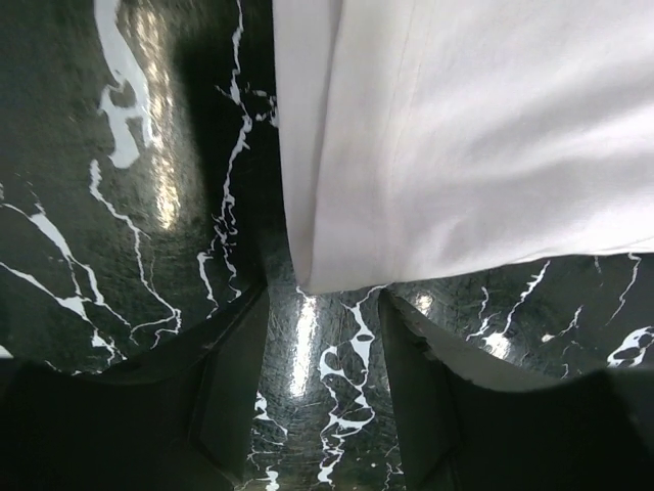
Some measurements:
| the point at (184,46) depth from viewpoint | 10.3 cm |
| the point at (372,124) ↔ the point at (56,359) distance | 15.3 cm |
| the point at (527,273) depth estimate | 17.2 cm |
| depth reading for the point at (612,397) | 3.6 cm |
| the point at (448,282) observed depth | 16.8 cm |
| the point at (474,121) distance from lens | 12.3 cm |
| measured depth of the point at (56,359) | 15.9 cm |
